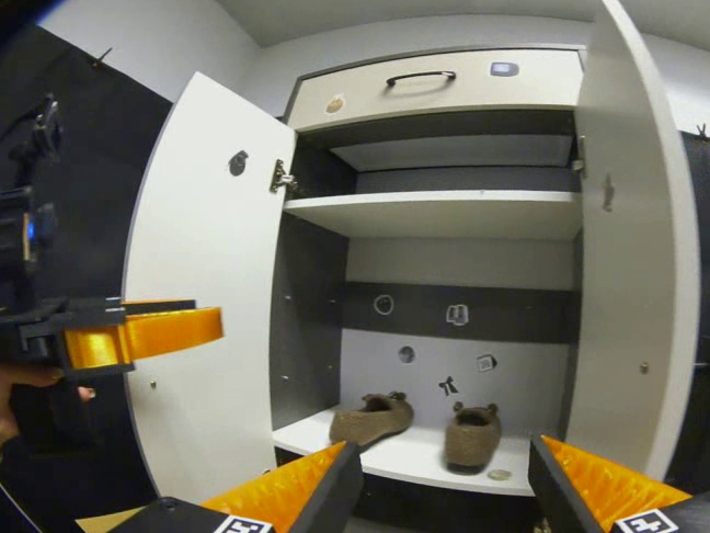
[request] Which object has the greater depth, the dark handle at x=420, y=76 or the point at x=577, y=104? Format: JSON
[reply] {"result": "dark handle at x=420, y=76"}
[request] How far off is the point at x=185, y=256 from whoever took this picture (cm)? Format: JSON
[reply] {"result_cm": 42.5}
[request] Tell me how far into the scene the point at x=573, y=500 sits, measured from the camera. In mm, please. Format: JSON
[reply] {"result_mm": 67}
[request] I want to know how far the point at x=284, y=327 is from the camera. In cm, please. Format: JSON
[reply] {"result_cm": 60.9}
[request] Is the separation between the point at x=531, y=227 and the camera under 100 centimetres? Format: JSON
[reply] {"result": true}
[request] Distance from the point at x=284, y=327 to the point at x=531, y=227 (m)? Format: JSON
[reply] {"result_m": 0.488}
